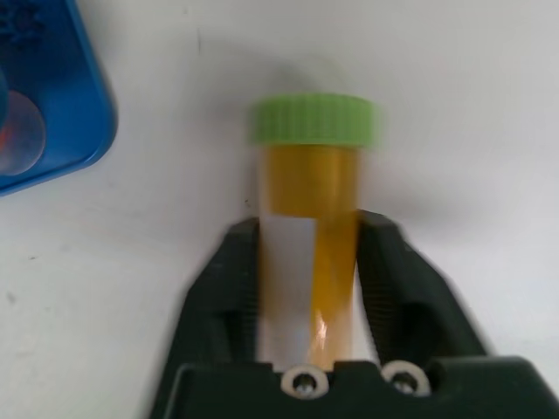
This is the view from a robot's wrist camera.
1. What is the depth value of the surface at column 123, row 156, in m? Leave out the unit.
0.12
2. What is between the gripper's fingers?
A capped tube with yellow-orange contents and a white label is between the fingers.
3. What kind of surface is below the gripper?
A white, slightly marked surface
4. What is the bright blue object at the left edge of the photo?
It looks like part of a blue plastic tray or rack with rounded corners.
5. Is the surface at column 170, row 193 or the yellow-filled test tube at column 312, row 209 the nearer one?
yellow-filled test tube at column 312, row 209
